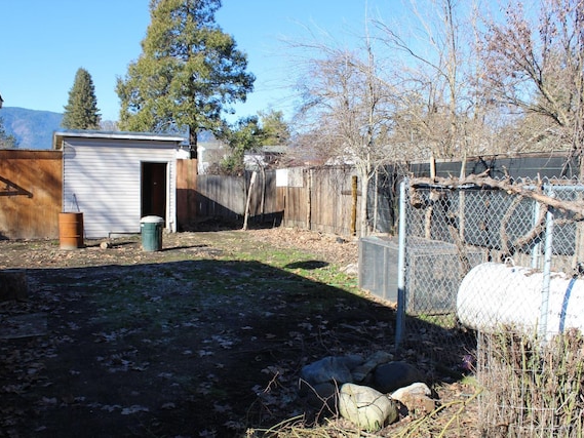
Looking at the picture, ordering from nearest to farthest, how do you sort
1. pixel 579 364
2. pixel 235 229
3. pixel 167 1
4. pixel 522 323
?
1. pixel 579 364
2. pixel 522 323
3. pixel 235 229
4. pixel 167 1

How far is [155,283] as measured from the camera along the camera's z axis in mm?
9114

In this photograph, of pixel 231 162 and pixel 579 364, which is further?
pixel 231 162

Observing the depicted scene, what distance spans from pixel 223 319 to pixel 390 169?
736 cm

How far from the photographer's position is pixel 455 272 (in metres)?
7.14

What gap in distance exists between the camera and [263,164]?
3249cm

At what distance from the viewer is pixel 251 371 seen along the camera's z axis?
512 cm

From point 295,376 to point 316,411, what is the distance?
78 centimetres

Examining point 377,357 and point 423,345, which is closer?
point 377,357

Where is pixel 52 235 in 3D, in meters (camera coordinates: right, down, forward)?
(-7.18, 0.49, 15.32)

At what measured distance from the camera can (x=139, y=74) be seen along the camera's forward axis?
92.9 ft

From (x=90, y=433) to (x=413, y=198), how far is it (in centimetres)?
366

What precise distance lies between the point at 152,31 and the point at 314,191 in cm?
1591

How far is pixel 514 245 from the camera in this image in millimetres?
5124

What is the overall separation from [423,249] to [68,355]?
4633 millimetres

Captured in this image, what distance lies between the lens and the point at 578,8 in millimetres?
6730

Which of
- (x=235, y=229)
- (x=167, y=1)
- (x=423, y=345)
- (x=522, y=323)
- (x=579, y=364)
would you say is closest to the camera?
(x=579, y=364)

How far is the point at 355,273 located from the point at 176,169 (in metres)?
9.36

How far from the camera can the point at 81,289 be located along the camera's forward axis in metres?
8.56

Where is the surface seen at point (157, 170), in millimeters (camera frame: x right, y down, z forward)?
(-5293, -1900, 20215)

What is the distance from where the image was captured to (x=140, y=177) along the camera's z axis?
16336mm

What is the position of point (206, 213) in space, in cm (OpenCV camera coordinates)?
(-336, -20, 2032)

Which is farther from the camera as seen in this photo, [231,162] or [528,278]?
[231,162]
